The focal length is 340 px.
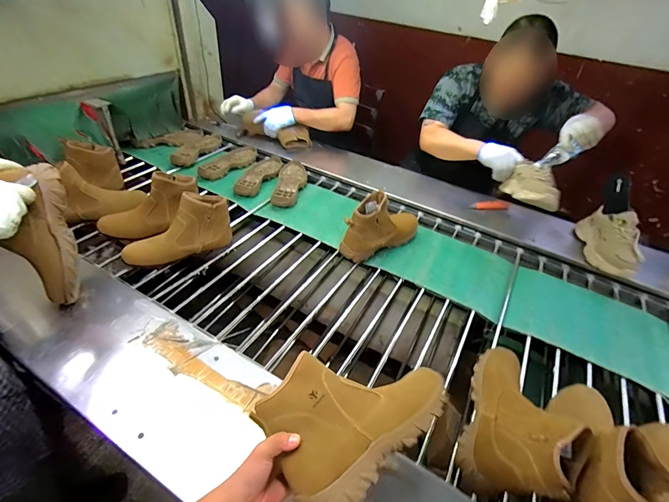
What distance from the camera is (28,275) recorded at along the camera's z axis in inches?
46.03

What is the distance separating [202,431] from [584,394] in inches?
28.74

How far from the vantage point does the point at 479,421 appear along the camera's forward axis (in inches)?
25.09

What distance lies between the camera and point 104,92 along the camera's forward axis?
116.4 centimetres

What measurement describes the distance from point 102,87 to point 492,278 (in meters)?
1.417

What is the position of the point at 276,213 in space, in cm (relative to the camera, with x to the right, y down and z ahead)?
(-20.0, -12.8, 117.8)

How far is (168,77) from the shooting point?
1.418 meters

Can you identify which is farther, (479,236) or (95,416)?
(479,236)

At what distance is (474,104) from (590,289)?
78.0cm

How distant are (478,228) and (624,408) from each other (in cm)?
64.8

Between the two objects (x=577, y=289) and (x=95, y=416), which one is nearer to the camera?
(x=95, y=416)

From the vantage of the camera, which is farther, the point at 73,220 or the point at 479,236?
the point at 479,236

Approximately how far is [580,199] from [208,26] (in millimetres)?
2421

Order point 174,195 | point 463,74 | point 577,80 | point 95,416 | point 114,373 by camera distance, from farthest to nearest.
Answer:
point 577,80, point 463,74, point 174,195, point 114,373, point 95,416

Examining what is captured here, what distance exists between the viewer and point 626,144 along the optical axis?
2021 mm

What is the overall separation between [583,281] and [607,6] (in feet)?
5.085

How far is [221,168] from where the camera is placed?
4.349 feet

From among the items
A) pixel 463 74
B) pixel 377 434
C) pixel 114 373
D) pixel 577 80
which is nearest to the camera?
pixel 377 434

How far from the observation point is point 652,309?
992 mm

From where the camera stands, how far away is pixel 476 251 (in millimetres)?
1130

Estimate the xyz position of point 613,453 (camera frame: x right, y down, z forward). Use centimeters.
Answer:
(41.9, 30.3, 51.4)

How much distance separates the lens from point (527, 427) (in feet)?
1.920

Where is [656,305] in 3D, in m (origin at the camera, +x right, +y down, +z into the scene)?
(0.949, 0.160, 1.007)
